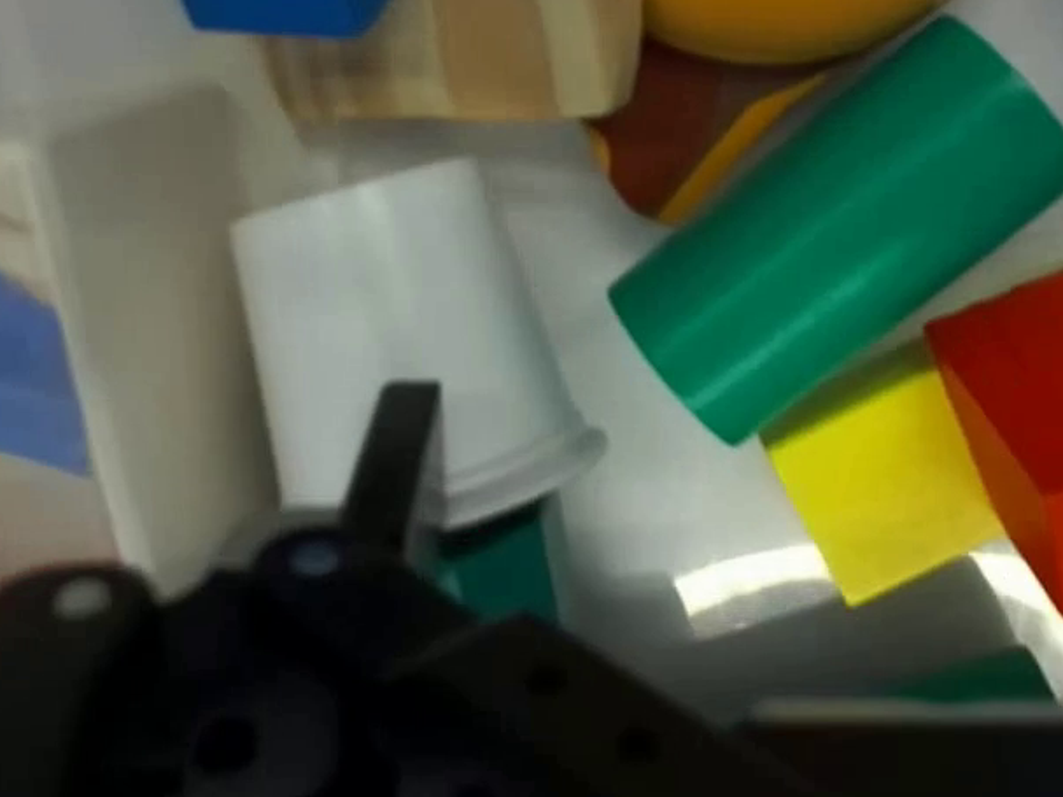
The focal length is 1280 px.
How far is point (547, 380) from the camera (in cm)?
17.8
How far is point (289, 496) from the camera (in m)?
0.177
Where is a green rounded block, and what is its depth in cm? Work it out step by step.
Pixel: (934, 156)
Opposite edges: (662, 376), (1027, 83)
Size in pixels = sqrt((1027 - 662)^2 + (376 - 83)^2) = 468 px
Real size ≈ 5.8 cm
Depth = focal length * real size / size in pixels = 1280 * 5.8 / 468 = 15.9 cm
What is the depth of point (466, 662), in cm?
9.2
